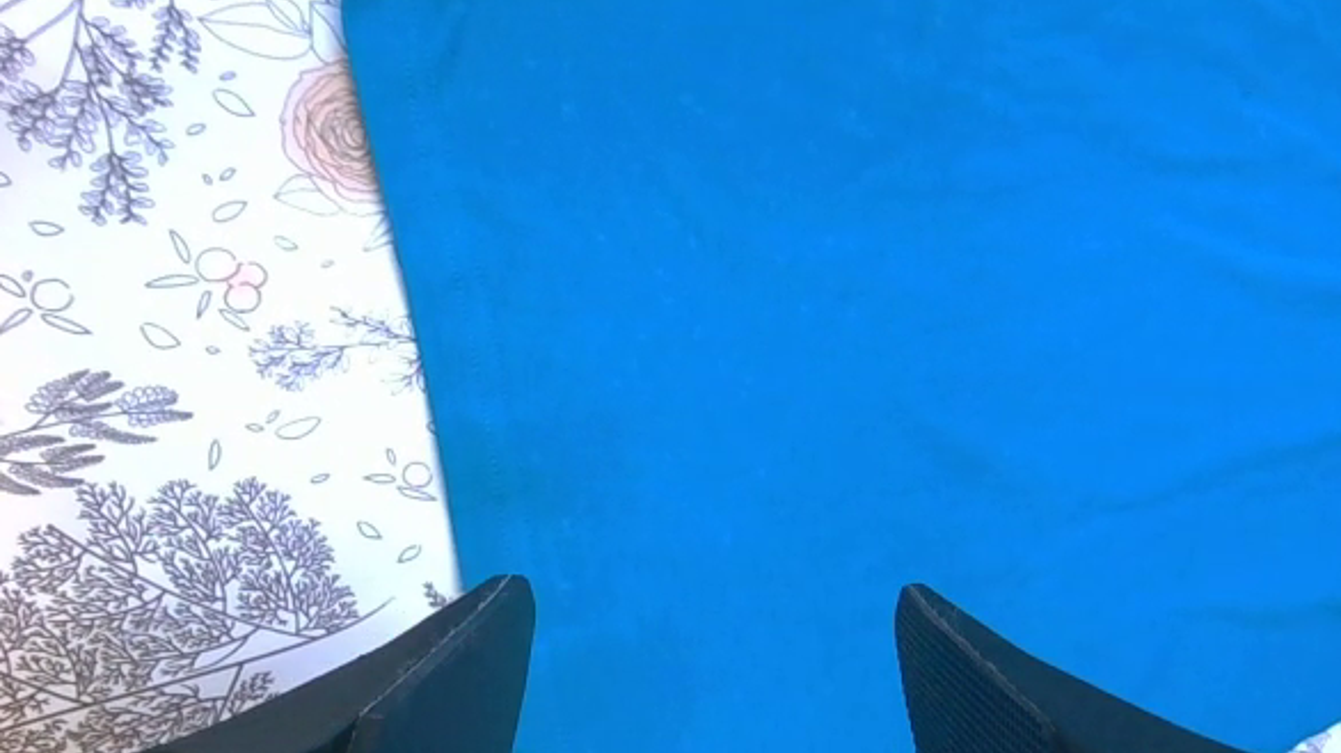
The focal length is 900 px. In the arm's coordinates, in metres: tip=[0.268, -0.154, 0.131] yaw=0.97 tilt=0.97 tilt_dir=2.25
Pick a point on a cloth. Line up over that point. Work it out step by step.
Cloth: at (1014, 275)
Where the gripper would land: (553, 566)
Gap right in the image ≈ 0.160 m
Gap up in the image ≈ 0.100 m
Image right, in the arm's axes = (cos(yaw), sin(yaw)) = (cos(0.97), sin(0.97)) = (0.565, 0.825)
Image up, in the arm's axes = (-sin(yaw), cos(yaw)) = (-0.825, 0.565)
Move = gap right * image right + gap up * image up = 0.160 * (0.565, 0.825) + 0.100 * (-0.825, 0.565) = (0.008, 0.189) m
Goal = tip + move = (0.268, -0.154) + (0.008, 0.189) = (0.276, 0.035) m
Length of the move = sqrt(0.008^2 + 0.189^2) = 0.189 m
Lined up to begin with (within 0.02 m)? 0.189 >= 0.02, so no
